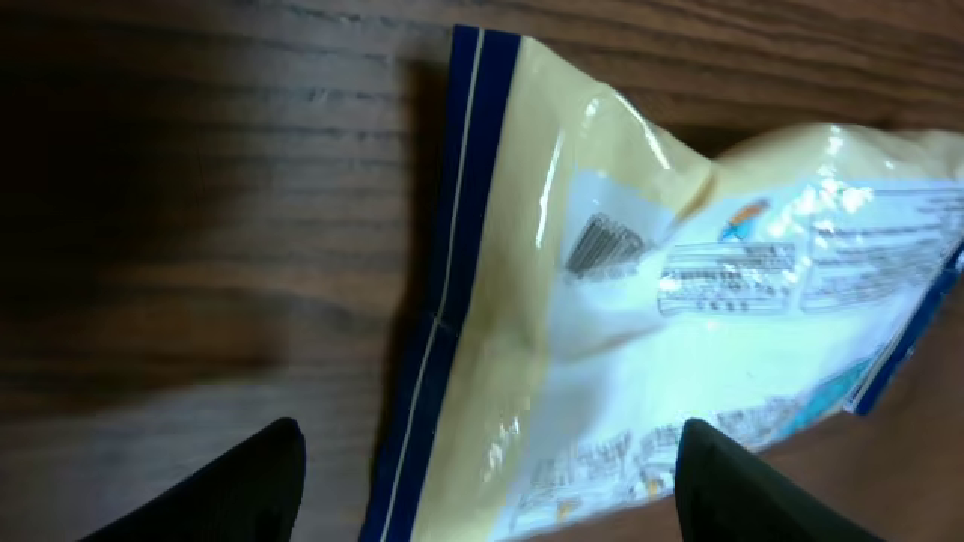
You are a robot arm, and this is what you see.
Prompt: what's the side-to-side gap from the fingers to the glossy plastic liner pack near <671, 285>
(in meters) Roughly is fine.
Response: right 0.05 m

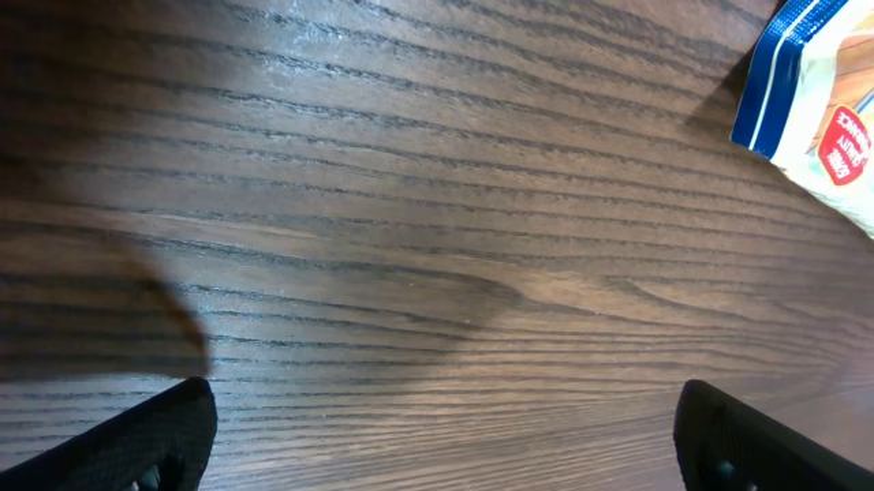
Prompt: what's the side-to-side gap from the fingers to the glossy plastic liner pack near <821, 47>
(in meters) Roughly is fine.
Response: right 0.11 m

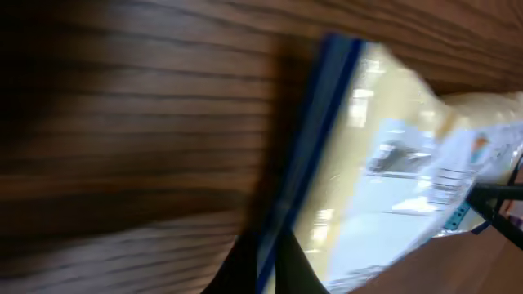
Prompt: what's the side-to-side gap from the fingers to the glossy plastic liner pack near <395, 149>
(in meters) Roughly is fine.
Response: right 0.06 m

